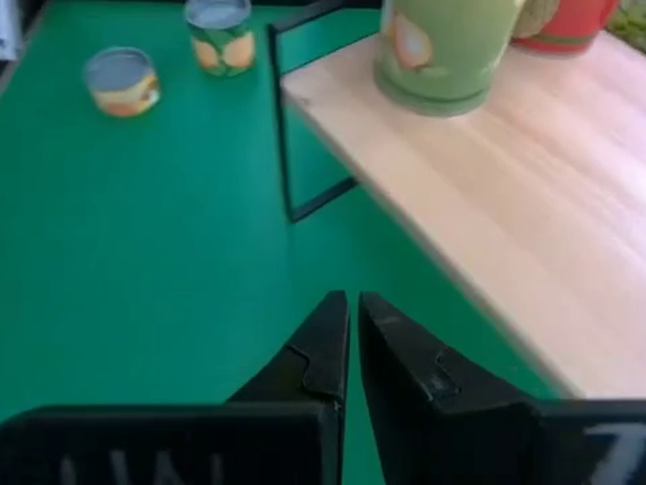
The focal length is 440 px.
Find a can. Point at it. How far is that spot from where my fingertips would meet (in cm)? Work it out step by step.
Where the fingertips would meet: pixel (366, 319), depth ≈ 10.9 cm
Can: pixel (121, 78), depth ≈ 42.1 cm
Ahead = object depth - fingertip depth = 42.1 - 10.9 = 31.2 cm
Right of the fingertips ≈ -20.5 cm
Down from the fingertips ≈ -17.9 cm
Total distance = √(ahead² + right² + down²) = √(31.2² + (-20.5)² + (-17.9)²) = 41.4 cm
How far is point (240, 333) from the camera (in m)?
0.327
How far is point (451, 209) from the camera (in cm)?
21.0
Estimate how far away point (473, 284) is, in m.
0.192
